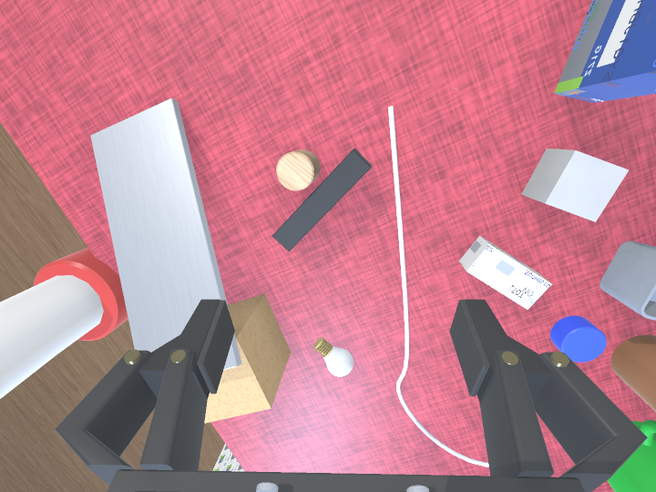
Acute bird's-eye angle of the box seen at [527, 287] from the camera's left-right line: 31 degrees
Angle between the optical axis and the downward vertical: 19 degrees
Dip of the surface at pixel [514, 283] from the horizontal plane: 0 degrees
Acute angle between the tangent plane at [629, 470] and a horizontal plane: 90 degrees
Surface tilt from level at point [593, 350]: 0 degrees
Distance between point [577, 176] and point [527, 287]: 9.3 cm
